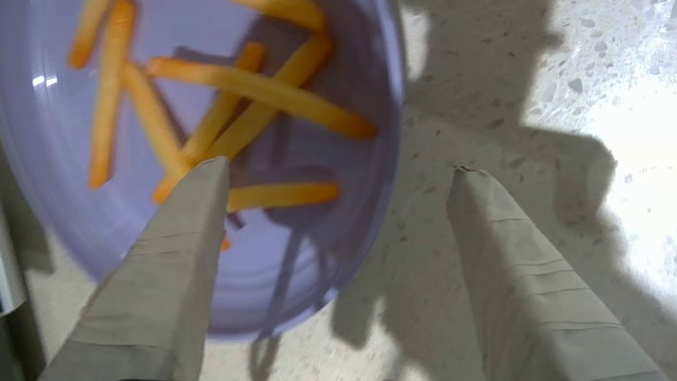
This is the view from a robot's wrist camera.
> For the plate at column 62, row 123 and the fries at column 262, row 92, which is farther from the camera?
the plate
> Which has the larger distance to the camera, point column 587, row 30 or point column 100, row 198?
point column 100, row 198
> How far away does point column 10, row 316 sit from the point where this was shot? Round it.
10 in
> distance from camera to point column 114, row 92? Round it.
7 in
